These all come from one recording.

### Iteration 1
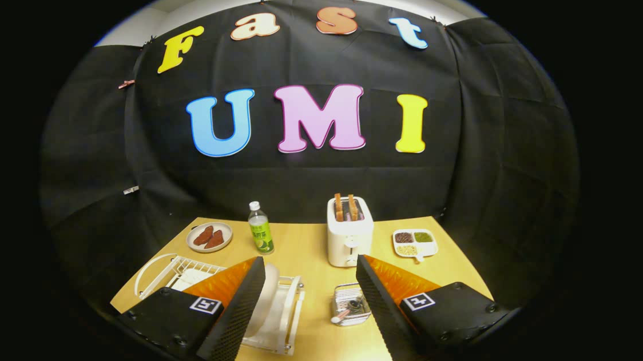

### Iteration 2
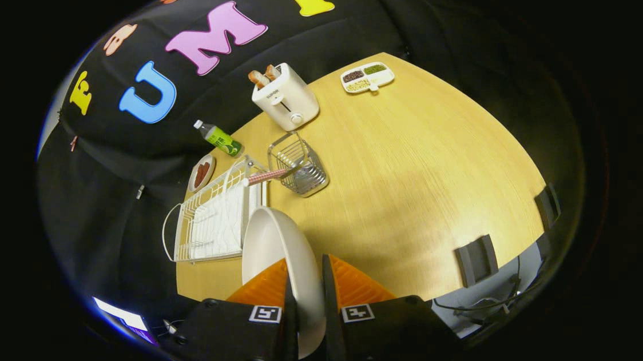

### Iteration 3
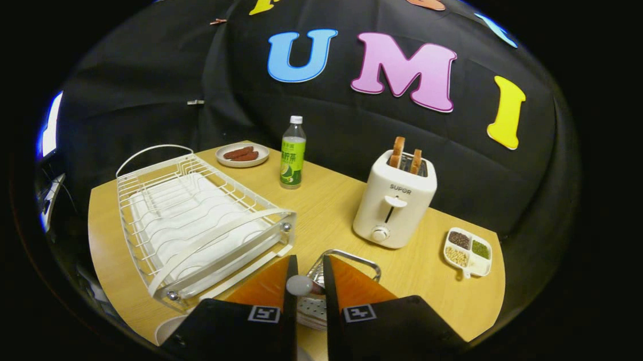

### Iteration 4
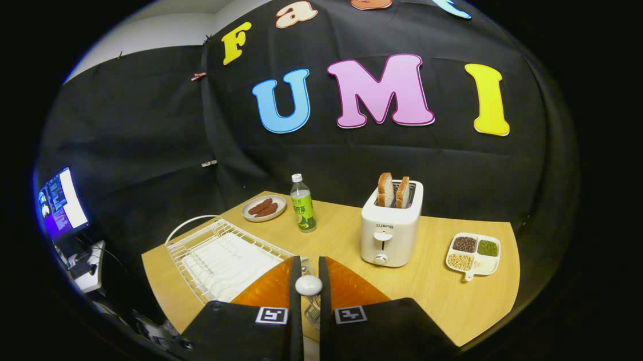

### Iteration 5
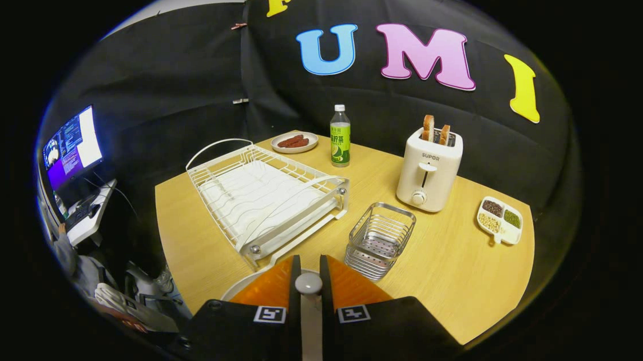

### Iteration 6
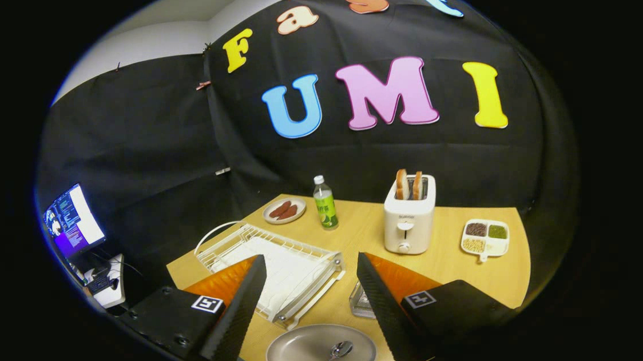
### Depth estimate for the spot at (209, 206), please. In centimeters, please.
99.5

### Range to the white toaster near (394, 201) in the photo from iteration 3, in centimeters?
27.4

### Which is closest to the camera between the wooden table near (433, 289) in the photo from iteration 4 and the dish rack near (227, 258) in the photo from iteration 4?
wooden table

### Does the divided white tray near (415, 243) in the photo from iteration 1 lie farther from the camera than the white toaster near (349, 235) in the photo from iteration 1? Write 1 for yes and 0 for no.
1

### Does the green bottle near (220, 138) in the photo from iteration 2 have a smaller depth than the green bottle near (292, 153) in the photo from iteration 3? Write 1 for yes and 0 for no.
0

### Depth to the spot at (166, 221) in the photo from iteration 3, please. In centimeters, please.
26.9

